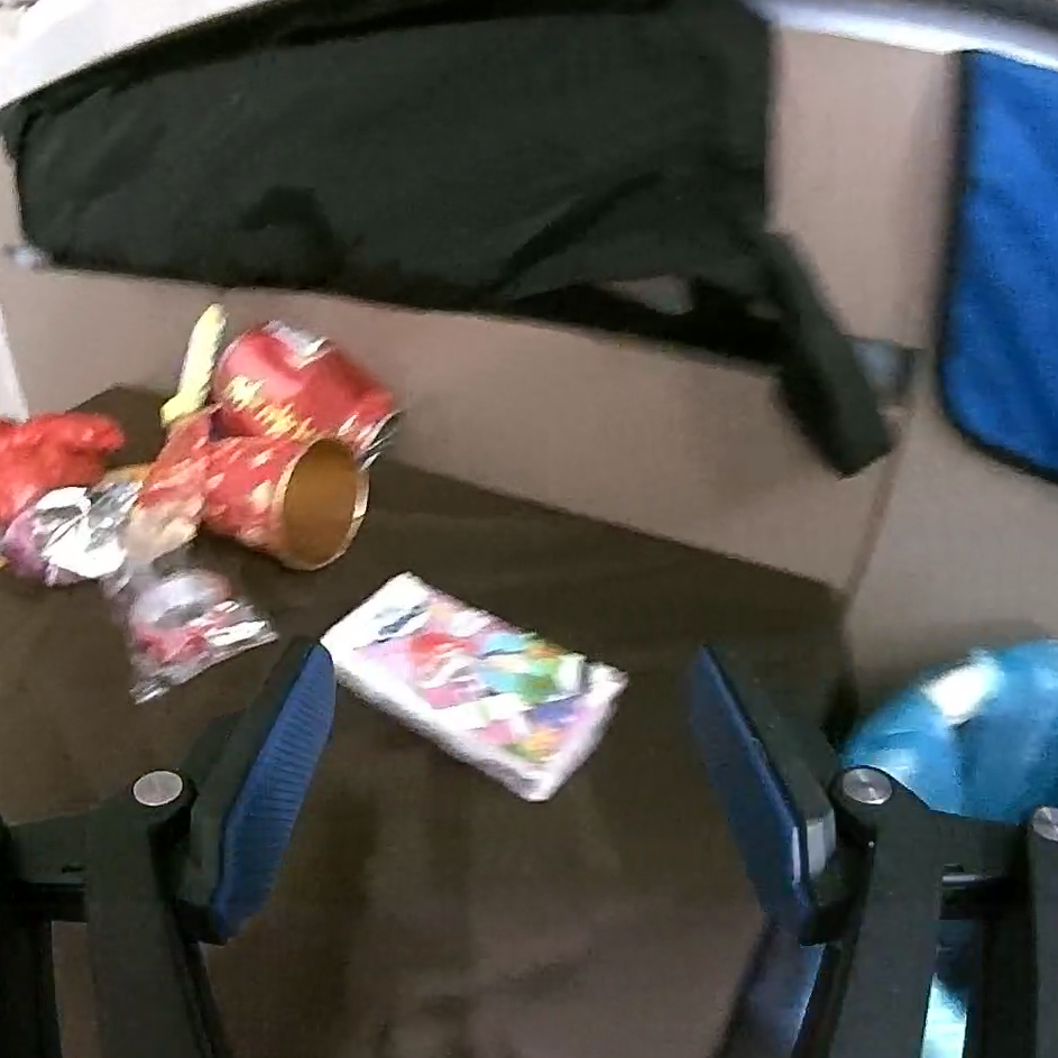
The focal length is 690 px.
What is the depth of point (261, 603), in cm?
31.7
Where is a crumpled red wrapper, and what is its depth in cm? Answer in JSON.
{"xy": [37, 457], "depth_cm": 33.3}
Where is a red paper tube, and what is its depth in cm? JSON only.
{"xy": [278, 496], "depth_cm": 30.4}
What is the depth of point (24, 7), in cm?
46.9
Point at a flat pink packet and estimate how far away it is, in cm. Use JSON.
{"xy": [480, 681], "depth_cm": 24.6}
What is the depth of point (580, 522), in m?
0.376
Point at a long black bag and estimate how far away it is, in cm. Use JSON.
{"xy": [402, 171], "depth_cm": 32.2}
